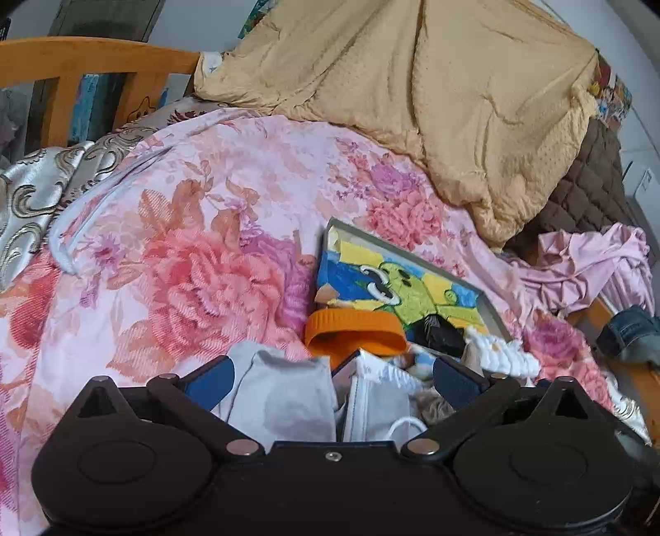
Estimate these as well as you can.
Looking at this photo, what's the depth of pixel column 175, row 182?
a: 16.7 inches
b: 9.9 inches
b

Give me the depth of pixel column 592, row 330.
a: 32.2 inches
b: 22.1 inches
b

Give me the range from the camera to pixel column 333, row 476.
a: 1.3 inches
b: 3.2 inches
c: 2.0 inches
c

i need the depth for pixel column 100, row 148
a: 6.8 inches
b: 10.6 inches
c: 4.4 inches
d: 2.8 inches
b

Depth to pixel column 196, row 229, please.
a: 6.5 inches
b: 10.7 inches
b

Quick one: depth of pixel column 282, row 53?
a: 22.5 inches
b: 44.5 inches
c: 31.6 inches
c

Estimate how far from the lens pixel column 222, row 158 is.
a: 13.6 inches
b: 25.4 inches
a

